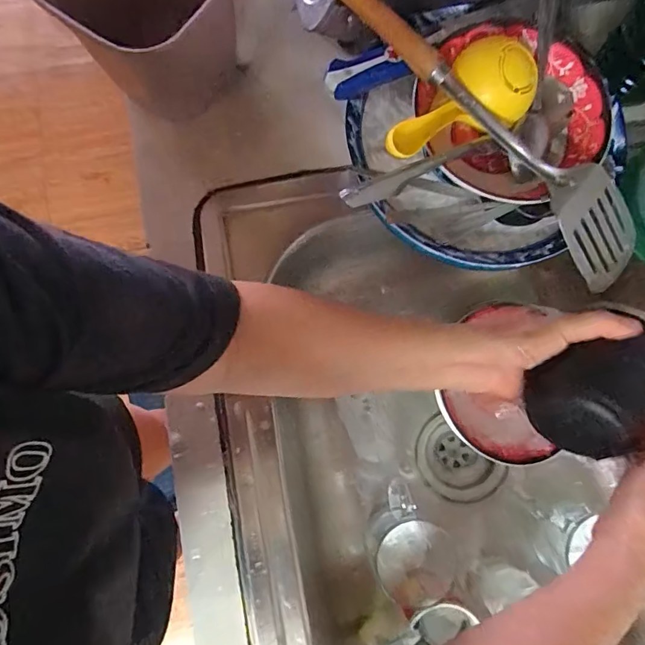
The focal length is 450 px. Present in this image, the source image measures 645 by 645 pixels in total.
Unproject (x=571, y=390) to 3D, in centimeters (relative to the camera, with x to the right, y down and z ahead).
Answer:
(19.3, 5.3, 35.0)

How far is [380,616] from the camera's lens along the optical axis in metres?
0.506

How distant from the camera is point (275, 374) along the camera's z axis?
33.0 centimetres

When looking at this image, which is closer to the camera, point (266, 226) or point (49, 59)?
point (266, 226)

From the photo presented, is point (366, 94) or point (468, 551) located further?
point (468, 551)

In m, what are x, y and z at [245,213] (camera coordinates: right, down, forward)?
(-0.078, -0.110, 0.453)

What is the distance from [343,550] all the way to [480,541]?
0.530 feet

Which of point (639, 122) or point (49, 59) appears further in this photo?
point (49, 59)

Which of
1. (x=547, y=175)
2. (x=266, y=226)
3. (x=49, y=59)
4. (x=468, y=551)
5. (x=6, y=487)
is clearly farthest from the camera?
(x=49, y=59)

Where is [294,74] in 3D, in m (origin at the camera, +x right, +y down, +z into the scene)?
(-0.030, -0.261, 0.476)

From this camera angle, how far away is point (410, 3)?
438mm

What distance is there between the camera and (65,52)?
5.046 feet

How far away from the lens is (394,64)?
0.394 m

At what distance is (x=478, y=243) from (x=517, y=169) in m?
0.090

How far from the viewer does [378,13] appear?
37.5cm

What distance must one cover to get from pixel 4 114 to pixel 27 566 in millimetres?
1569

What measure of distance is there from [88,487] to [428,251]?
12.16 inches

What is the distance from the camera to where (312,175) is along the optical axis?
456 millimetres

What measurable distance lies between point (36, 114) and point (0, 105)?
11.9 centimetres

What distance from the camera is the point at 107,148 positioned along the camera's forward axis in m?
1.351

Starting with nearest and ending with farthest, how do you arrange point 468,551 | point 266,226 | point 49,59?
point 266,226 → point 468,551 → point 49,59

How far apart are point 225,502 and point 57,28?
1785 millimetres

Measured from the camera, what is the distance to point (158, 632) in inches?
15.57
